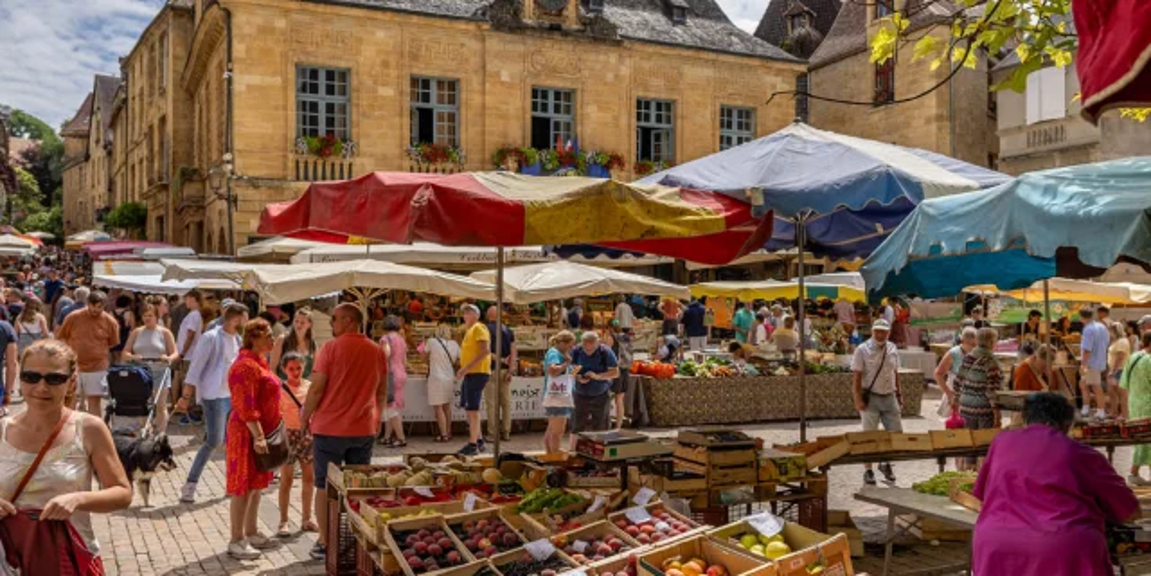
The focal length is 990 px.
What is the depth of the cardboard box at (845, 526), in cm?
779.3
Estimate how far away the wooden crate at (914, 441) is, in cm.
757.0
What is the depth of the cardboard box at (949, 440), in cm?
768.9
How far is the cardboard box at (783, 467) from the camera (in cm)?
696.5
